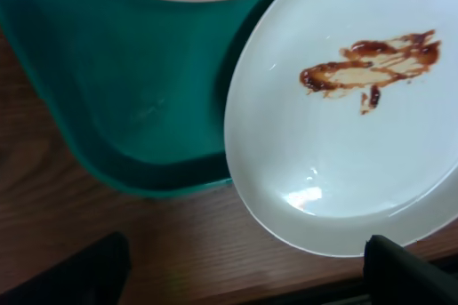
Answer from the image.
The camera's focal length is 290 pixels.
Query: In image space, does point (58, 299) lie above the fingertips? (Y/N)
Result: N.
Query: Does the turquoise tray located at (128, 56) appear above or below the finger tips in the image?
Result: In the image, the turquoise tray located at (128, 56) is above the finger tips.
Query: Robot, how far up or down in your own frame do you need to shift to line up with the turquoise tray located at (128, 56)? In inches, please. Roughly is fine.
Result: In the eye-in-hand camera, the up/down gap between the gripper's aim and the turquoise tray is 2 inches up.
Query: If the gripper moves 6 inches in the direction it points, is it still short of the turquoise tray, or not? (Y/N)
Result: N.
